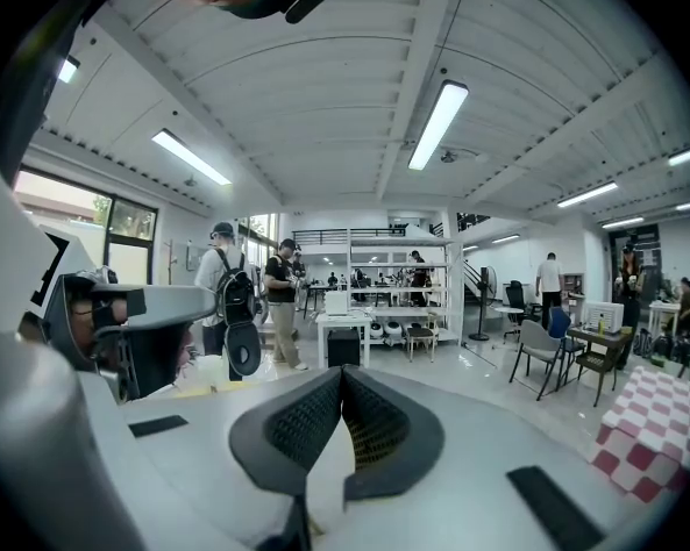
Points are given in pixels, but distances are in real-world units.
**Question:** What is the direct line distance between the spot at pixel (258,184) and the spot at pixel (381,338)? Tell me briefly.
**Answer:** ~10.2 ft

**Question:** The spot at pixel (472,355) — depth? Tell me briefly.
**Answer:** That's 7.2 ft.

**Question:** distance the spot at pixel (185,260) and the spot at pixel (361,120)
Tell me briefly.
**Answer:** roughly 10.9 ft

**Question:** Give me the range from the camera to the spot at pixel (264,185). Tell me briefly.
**Answer:** Around 8.1 ft.

**Question:** What depth would a depth sensor at the camera report for the spot at pixel (258,184)? Tell me briefly.
**Answer:** Estimated at 7.7 ft.

**Question:** Need depth of the spot at pixel (185,260) from the camera. Tell me briefly.
**Answer:** Around 7.8 ft.

